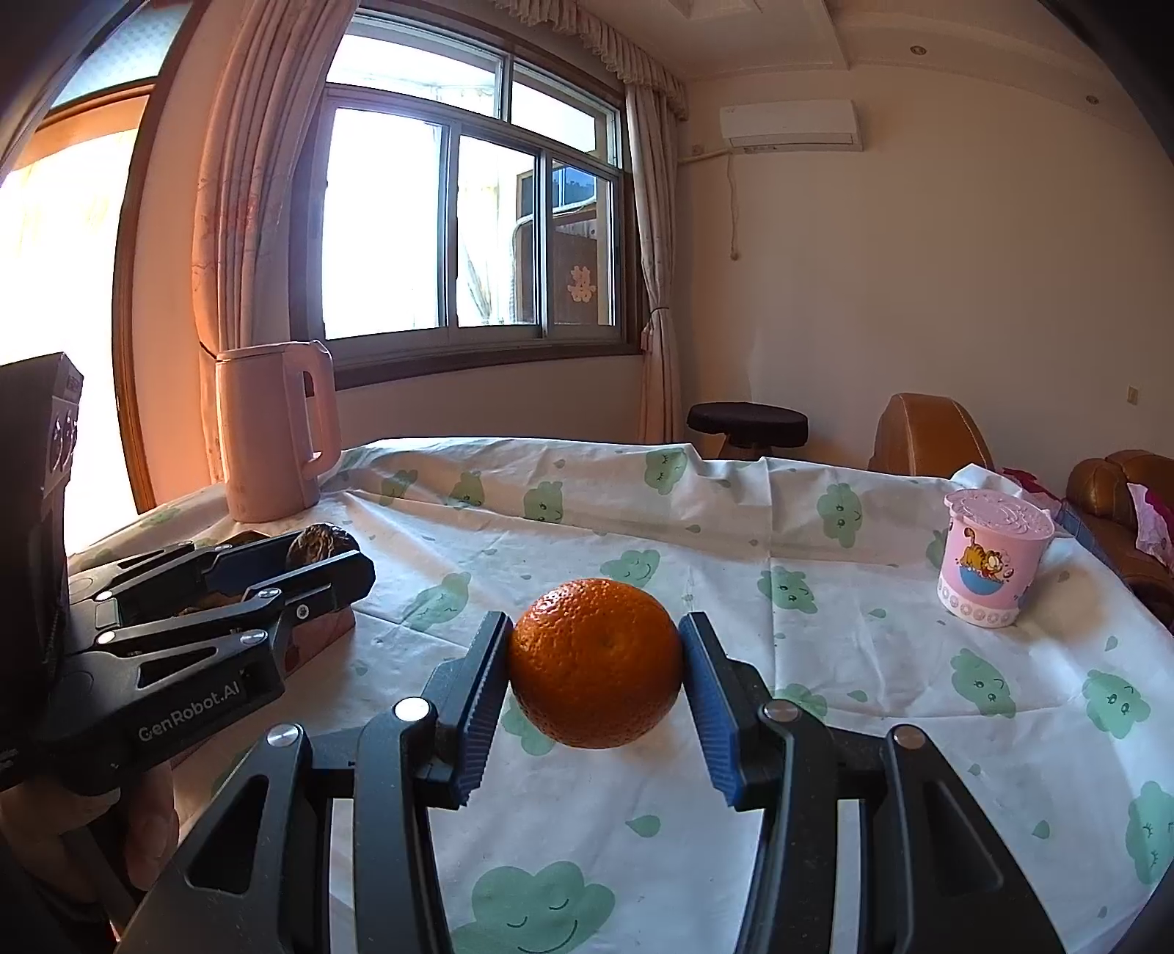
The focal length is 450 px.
The stool has a depth from the camera of 1933 mm.
The camera is separated from the large orange by 101 mm.
The large orange measures 42 mm across.
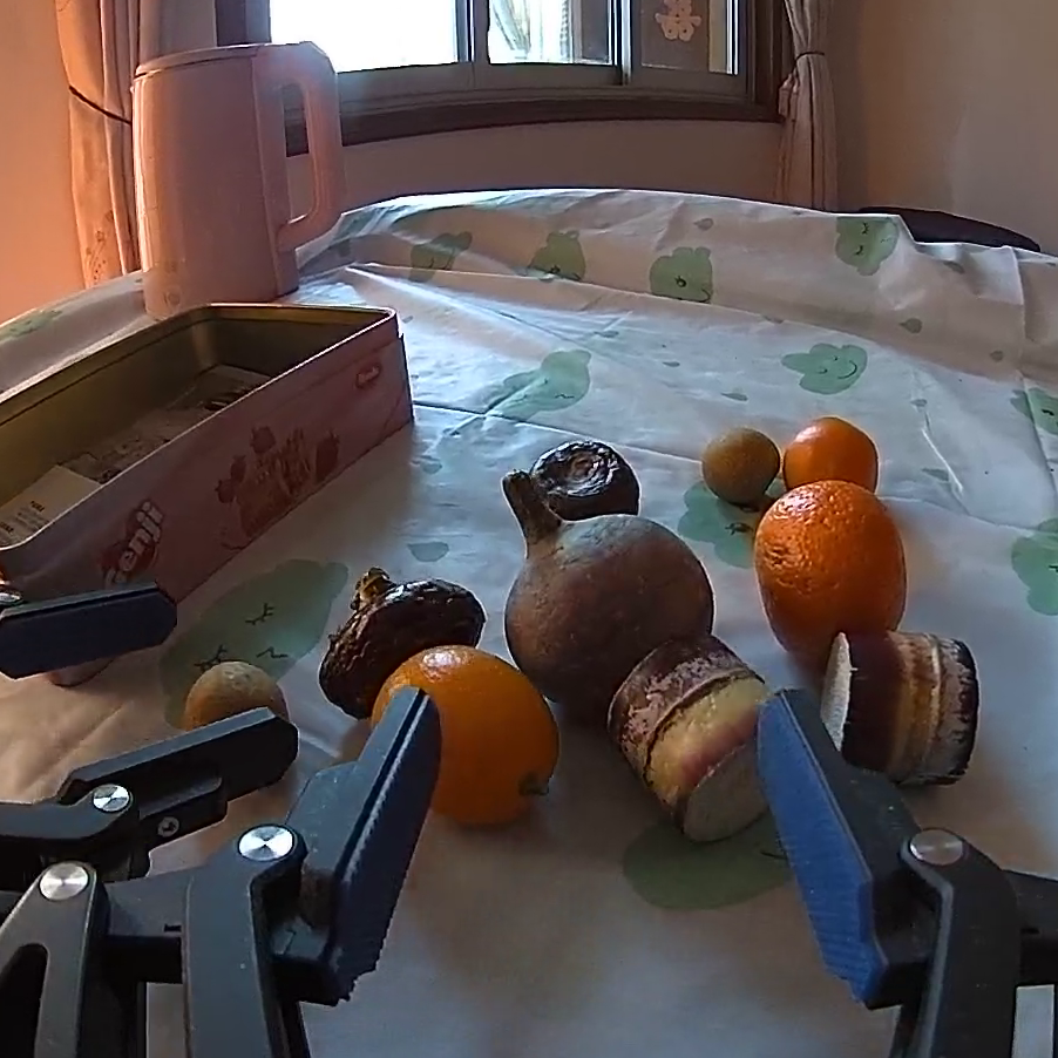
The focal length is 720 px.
The small brown fruit seen at column 739, row 462 has a depth from the camera of 240 mm.
The small brown fruit seen at column 739, row 462 measures 25 mm across.
